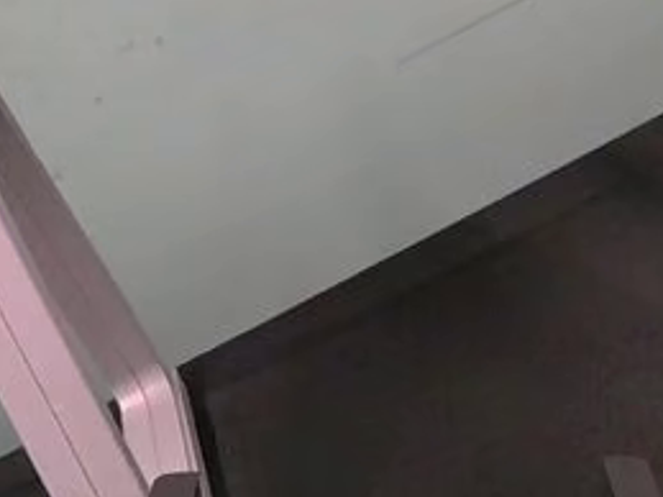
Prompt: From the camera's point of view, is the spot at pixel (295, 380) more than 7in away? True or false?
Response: true

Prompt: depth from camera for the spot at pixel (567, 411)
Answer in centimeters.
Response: 34.1cm

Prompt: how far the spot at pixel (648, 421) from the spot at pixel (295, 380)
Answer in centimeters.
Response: 14.1cm

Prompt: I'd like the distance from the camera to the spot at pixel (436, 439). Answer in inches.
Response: 14.0in

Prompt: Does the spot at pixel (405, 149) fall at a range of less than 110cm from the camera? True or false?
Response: true

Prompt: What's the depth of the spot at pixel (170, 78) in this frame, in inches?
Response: 27.0in

